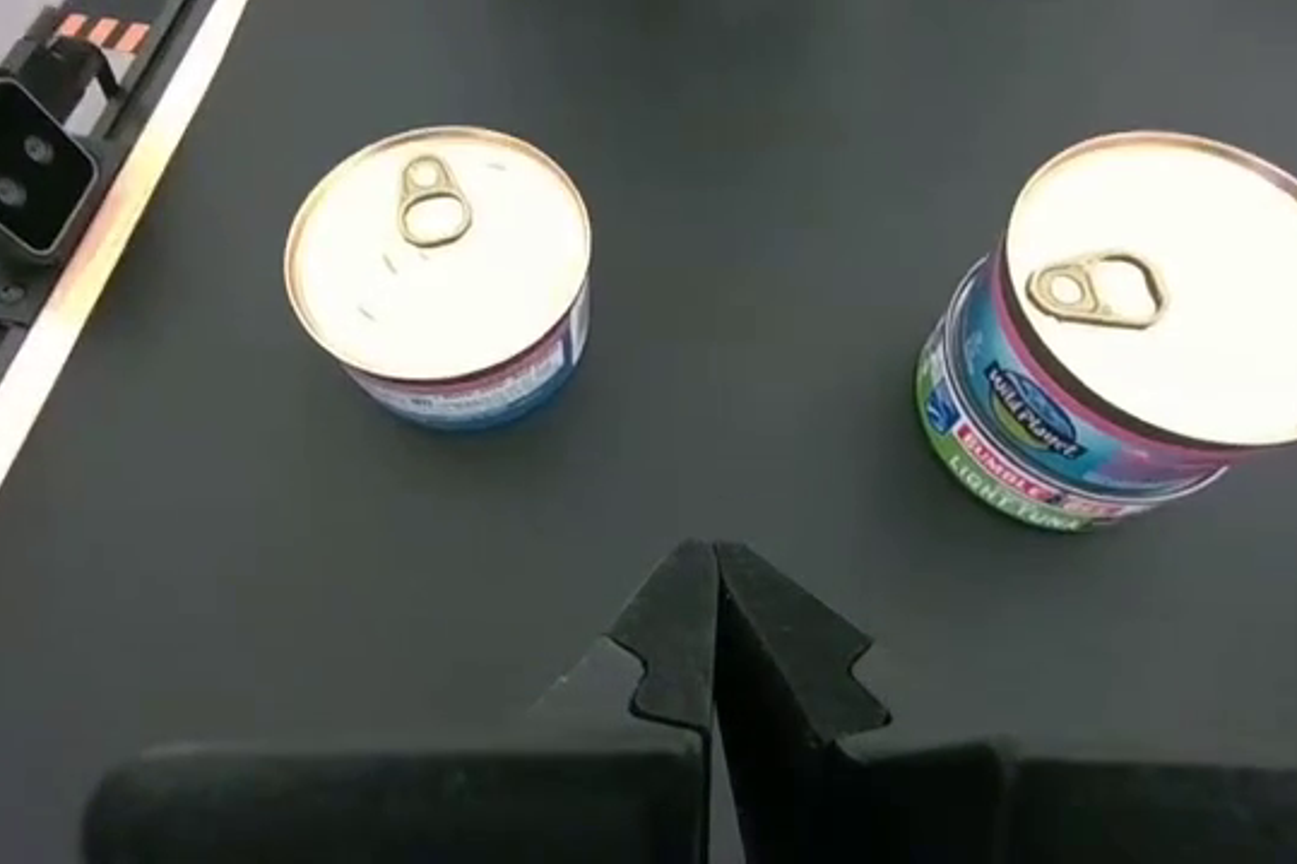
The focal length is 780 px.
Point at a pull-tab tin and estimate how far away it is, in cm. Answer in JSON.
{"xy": [1064, 287], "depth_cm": 18.2}
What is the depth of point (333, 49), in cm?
30.8
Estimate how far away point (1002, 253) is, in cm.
18.6
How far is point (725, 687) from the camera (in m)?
0.088
